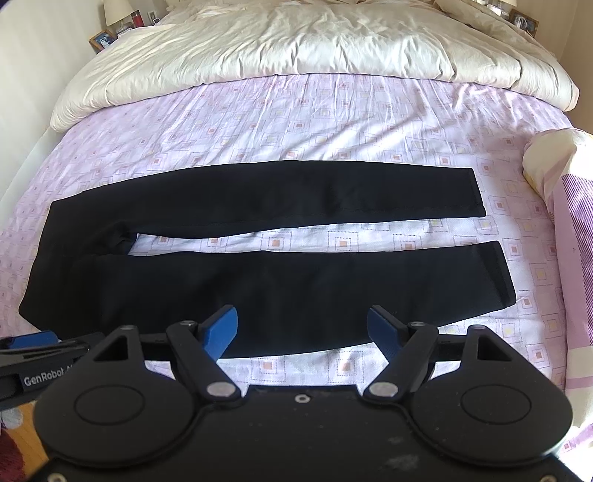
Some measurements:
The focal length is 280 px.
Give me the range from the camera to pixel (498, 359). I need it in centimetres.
The camera is 6.7cm from pixel (498, 359).
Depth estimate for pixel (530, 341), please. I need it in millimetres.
I'd say 263mm.
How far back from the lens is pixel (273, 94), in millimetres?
I'd estimate 553mm.
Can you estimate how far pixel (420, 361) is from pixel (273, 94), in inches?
I get 24.3in.
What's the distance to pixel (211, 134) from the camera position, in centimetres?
I'd say 49.8cm.
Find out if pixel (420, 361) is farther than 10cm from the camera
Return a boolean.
false
